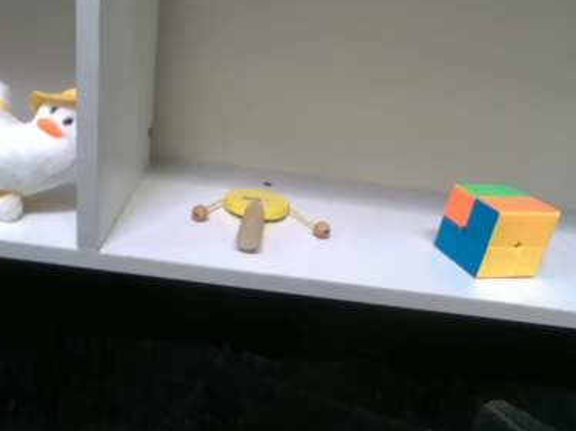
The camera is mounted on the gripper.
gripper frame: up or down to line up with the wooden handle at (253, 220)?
down

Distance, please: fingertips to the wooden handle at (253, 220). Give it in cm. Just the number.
26.8

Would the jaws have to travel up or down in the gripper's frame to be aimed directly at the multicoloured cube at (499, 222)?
down

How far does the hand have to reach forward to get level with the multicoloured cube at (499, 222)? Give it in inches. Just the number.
8.7

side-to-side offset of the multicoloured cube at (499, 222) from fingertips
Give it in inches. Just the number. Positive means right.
6.6

